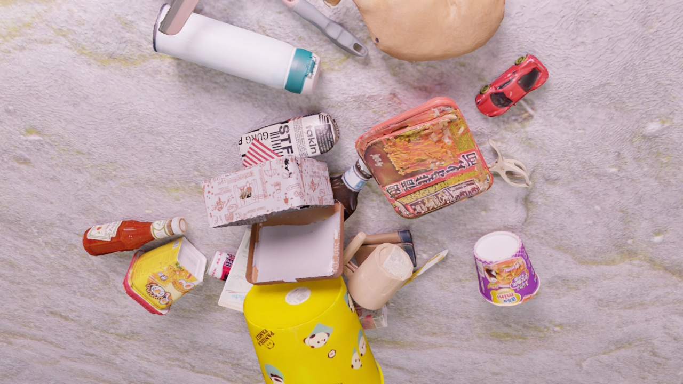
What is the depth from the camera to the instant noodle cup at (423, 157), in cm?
75.7
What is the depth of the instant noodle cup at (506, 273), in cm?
88.3
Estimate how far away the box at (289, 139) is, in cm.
78.3
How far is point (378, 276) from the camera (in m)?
0.85
